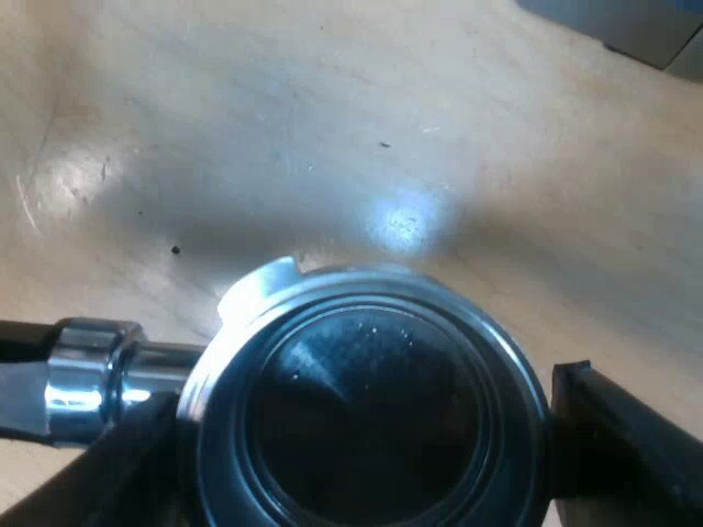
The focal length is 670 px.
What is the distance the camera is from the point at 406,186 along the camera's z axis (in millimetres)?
278

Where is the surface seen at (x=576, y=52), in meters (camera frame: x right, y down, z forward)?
(0.082, -0.086, 0.260)

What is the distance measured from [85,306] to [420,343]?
0.239 metres

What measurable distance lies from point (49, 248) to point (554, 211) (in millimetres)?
227

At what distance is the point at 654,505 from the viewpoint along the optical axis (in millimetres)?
79

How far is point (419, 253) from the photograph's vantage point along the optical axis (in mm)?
281

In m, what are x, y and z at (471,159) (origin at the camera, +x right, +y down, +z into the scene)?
(0.045, -0.047, 0.272)

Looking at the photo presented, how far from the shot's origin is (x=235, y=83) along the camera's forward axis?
28.8 centimetres

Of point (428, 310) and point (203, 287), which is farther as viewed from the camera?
point (203, 287)

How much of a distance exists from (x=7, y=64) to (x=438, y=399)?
0.284m

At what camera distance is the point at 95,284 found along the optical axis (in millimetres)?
312

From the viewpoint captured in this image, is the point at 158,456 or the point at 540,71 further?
the point at 540,71

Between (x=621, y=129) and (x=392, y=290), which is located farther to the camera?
(x=621, y=129)

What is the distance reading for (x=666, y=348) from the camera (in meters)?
0.265

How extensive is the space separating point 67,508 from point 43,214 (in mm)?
272

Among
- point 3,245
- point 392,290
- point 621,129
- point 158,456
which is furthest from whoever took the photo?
point 3,245

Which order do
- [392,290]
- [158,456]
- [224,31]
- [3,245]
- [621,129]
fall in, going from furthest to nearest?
[3,245]
[224,31]
[621,129]
[392,290]
[158,456]

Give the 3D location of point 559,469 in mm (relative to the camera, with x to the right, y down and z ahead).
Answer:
(31, 31, 107)

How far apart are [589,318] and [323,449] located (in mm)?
179

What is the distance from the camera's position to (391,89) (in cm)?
27.5

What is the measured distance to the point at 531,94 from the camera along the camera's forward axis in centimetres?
26.5

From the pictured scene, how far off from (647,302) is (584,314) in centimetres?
2.4

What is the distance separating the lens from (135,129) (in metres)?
0.300
